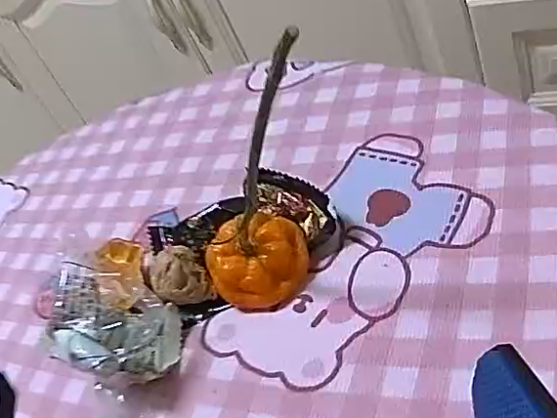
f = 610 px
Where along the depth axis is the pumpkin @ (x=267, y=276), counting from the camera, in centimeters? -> 24.4 cm
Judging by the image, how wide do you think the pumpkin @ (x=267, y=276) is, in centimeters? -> 4.2 cm
